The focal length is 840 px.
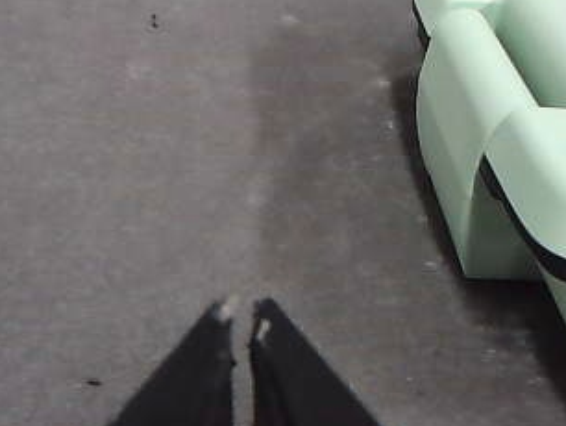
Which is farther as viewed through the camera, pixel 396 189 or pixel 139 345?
pixel 396 189

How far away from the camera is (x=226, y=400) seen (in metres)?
0.108

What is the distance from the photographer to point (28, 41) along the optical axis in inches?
16.29

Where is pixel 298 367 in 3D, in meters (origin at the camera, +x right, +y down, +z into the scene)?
(0.002, 0.018, 0.100)

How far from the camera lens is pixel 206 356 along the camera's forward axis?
0.336 ft

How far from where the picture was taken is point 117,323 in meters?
0.277

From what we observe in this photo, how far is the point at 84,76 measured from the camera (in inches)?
15.50

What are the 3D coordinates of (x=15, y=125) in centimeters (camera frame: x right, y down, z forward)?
(-11.5, -3.8, 35.6)

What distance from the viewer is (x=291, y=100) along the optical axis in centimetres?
39.7

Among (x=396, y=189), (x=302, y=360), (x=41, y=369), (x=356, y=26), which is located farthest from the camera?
(x=356, y=26)

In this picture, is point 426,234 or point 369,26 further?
point 369,26

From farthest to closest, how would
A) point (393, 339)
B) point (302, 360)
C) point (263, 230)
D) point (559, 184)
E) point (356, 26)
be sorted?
point (356, 26)
point (263, 230)
point (393, 339)
point (559, 184)
point (302, 360)

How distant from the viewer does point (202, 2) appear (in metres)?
0.469

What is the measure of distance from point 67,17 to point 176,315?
22.2 cm

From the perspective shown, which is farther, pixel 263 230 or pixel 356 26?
pixel 356 26

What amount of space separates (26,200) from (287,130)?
0.120 metres

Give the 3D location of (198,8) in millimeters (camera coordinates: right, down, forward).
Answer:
(-47, -116, 465)

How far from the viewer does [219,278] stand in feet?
0.981

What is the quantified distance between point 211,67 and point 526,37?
0.167 meters

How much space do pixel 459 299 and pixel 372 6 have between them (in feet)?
0.777

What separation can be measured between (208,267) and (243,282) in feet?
0.047

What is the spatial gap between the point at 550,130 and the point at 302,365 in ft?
0.562

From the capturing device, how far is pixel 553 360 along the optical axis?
0.288m
